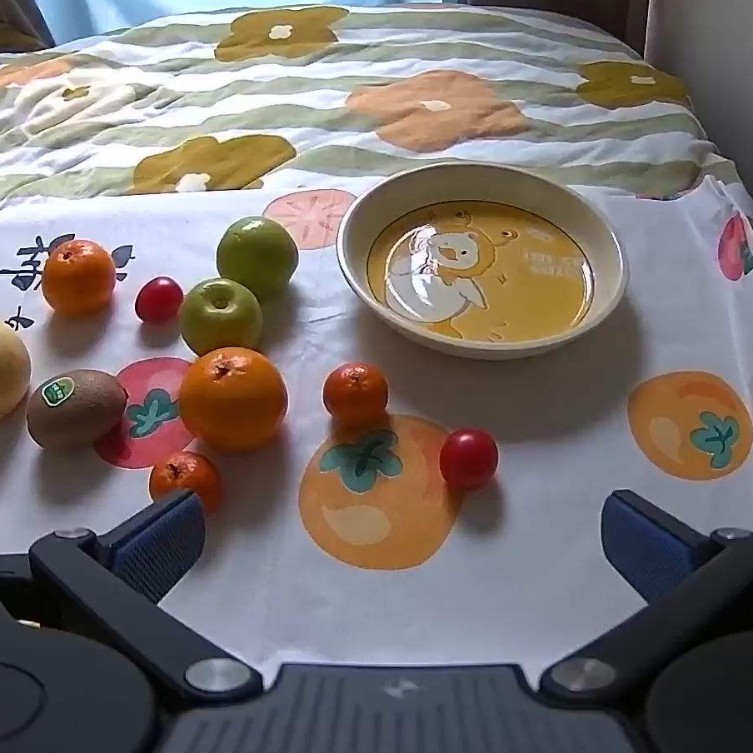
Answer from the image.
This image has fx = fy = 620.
**Seen from the camera, does reaching the small red fruit at pixel [161, 296] from its right put the hand between the glossy red tomato at pixel [471, 454] and the small red fruit at pixel [161, 296]?**
yes

**Starting at the middle of the photo, does the path to the green apple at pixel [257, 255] head away from or towards the right border?**
away from

**From the camera's angle, does the green apple head right if it's pushed away from the glossy red tomato at pixel [471, 454]?**
no

